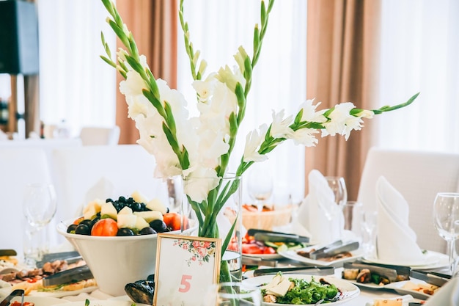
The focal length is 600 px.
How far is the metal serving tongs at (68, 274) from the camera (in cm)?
130.7
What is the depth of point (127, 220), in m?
1.200
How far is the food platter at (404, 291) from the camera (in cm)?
124.1
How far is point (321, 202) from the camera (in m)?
1.772
